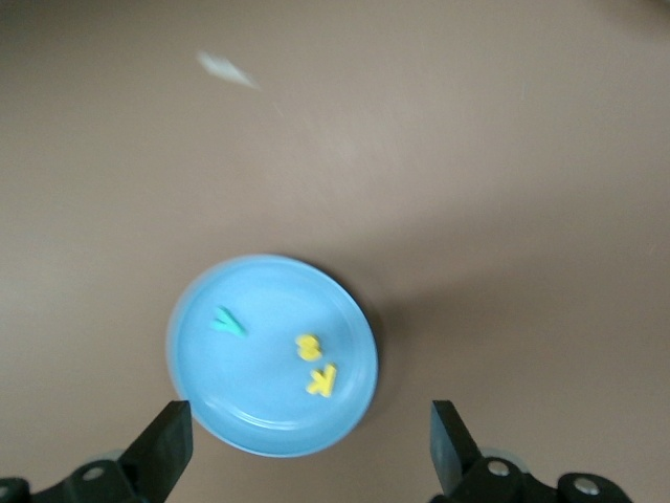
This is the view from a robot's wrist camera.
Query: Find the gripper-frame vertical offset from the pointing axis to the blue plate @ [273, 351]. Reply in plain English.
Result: The TCP, moving up or down in the gripper's frame to center on the blue plate @ [273, 351], needs to go 50 mm down.
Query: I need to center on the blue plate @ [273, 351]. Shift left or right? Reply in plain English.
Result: Measured against the claw, the blue plate @ [273, 351] lies left.
